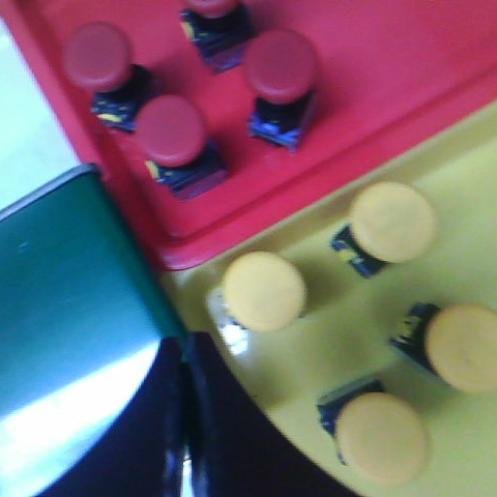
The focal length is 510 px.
To put the yellow tray @ <466, 168> at the red tray @ <410, 66>, which way in the frame must it move? Answer with up or down. up
width of the red button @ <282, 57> less than 0.052m? Answer yes or no. yes
Measured from the camera's view, what's the offset of the yellow tray @ <466, 168> from the red button @ <282, 57> in left/right, up/down and forward/back? 0.120m to the right, 0.048m down, 0.054m forward
The red tray @ <410, 66> is fixed in place; which horizontal direction should the red button be shifted to reach it? right
